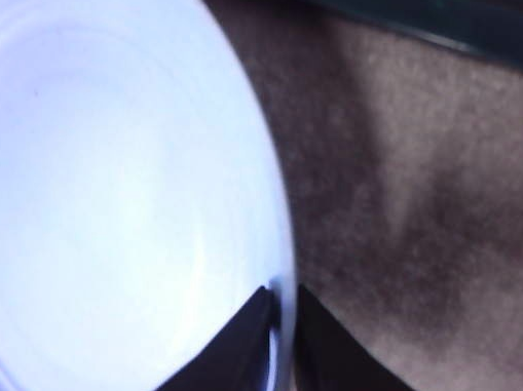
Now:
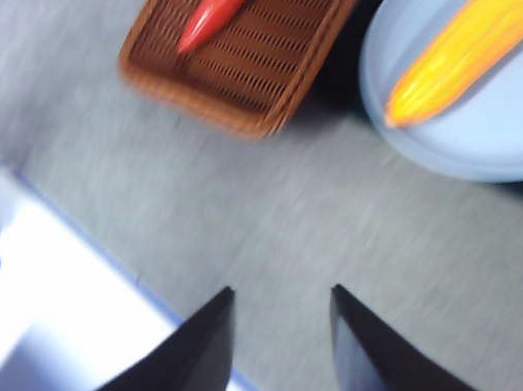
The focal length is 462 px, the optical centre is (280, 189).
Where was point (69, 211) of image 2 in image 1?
out of view
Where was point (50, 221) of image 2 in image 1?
out of view
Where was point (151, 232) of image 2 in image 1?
out of view
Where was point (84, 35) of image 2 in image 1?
out of view
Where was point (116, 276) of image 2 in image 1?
out of view
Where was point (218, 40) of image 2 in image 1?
out of view
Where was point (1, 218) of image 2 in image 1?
out of view
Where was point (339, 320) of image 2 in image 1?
on the gripper
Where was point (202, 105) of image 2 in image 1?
out of view
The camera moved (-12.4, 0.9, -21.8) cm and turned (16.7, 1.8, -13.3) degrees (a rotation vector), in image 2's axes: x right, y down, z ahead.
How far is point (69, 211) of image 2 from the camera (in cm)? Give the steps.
Match in image 1: out of view, so can't triangulate
Depth by eye ≈ 48.5 cm
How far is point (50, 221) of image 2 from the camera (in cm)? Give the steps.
Match in image 1: out of view, so can't triangulate
Depth by eye ≈ 48.8 cm
